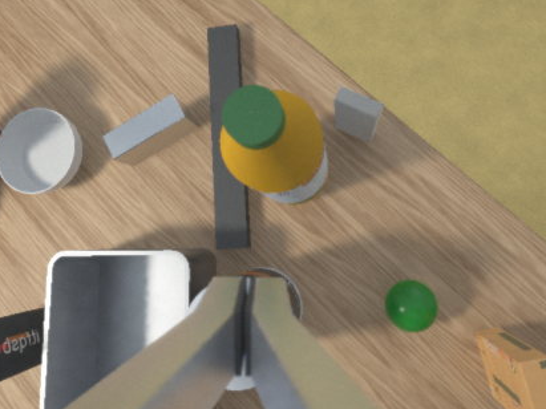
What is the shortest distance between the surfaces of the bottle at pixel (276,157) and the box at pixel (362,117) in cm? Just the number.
2.2
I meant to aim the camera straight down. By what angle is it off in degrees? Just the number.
10
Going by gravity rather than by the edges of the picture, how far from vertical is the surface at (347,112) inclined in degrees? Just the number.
1
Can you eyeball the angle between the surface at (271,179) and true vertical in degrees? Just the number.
27
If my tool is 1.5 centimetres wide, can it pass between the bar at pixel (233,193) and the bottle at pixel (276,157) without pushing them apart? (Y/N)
N.
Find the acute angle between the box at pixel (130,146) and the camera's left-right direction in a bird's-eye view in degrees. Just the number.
29
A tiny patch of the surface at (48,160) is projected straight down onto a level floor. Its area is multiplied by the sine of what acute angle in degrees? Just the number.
90
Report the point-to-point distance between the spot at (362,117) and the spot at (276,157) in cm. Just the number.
10.5
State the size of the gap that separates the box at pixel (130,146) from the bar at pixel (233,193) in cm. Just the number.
1.6
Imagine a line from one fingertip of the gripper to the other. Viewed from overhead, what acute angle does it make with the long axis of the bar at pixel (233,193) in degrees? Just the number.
86
